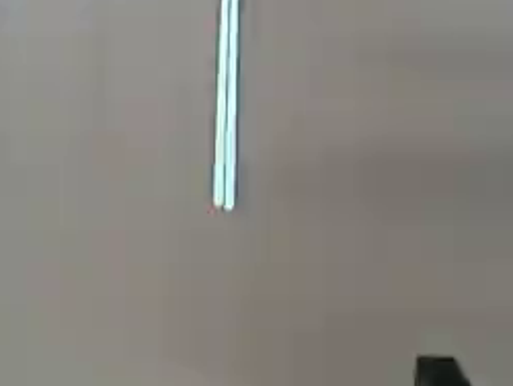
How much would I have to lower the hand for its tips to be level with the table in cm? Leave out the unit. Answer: 46.5
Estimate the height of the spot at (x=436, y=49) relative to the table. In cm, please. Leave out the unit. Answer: 0.0
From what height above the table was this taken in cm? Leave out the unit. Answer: 61.1
